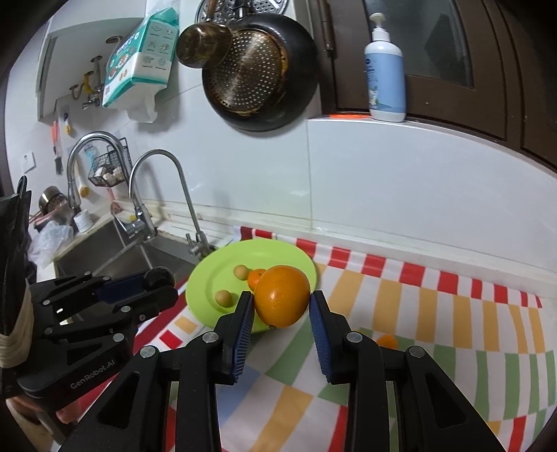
* **distance from camera to the spot at (381, 94):** 23.1 cm
* **nearer to lens (the spot at (308, 395) / the spot at (245, 108)):** The spot at (308, 395)
* **the spot at (245, 108) to the spot at (110, 189) dist:** 97.9 cm
* **the spot at (156, 296) distance from lens:** 13.3 cm
* **depth reading for the spot at (221, 386):** 20.7 cm
* **sensor-to-spot at (110, 189) distance:** 82.2 cm
* **the spot at (329, 178) depth estimate:** 34.0 cm
* **straight-line distance the spot at (221, 386) to the spot at (381, 94):** 44.2 cm
